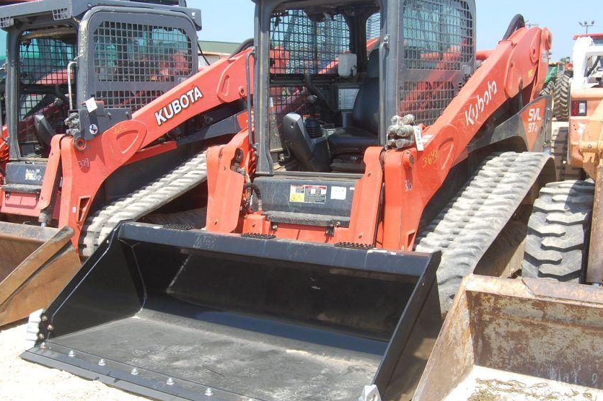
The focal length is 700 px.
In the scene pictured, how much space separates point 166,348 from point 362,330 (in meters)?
1.12

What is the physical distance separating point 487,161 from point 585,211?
1138 mm

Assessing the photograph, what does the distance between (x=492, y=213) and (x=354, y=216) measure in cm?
85

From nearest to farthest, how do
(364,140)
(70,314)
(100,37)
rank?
(70,314), (364,140), (100,37)

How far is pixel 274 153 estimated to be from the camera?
5.06 metres

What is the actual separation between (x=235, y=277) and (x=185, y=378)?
972 mm

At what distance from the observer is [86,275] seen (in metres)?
4.28

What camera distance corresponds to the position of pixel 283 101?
527 cm

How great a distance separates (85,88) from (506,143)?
11.8ft

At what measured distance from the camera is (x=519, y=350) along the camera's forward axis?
3.18 meters

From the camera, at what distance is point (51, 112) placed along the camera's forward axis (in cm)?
759

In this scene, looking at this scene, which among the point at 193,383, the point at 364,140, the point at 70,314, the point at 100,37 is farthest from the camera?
the point at 100,37

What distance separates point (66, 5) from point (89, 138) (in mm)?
1254

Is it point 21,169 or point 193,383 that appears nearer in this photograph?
point 193,383

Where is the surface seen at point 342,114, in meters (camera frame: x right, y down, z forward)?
(0.32, -0.67, 5.50)

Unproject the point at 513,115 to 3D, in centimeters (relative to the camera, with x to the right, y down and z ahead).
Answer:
(164, -66, 544)

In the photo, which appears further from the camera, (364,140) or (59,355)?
(364,140)

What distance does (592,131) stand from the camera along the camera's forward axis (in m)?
3.84

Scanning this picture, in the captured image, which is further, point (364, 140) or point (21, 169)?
point (21, 169)

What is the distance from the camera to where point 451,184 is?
479cm

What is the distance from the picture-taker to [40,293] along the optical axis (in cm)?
485

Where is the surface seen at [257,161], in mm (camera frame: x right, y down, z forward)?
(-306, -270, 4942)

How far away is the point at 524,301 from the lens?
122 inches
